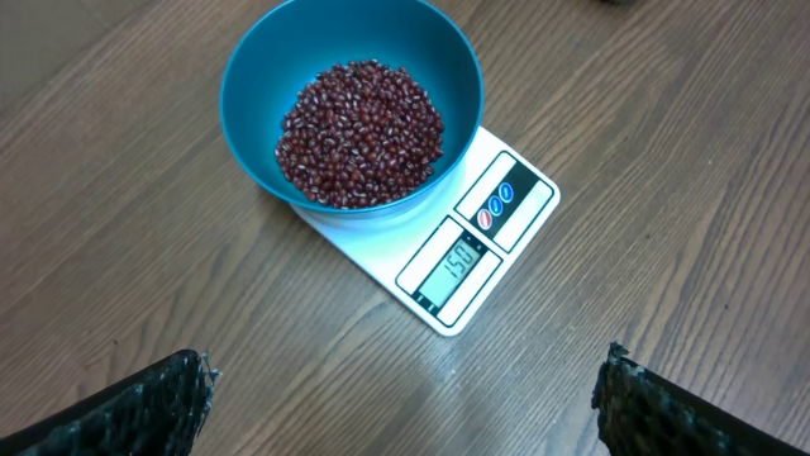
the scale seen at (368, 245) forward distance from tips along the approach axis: 0.203 m
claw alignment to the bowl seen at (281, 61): Left: 0.092 m / up: 0.051 m
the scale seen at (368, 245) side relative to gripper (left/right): Left
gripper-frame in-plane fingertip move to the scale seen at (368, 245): Left: 0.029 m / down: 0.075 m
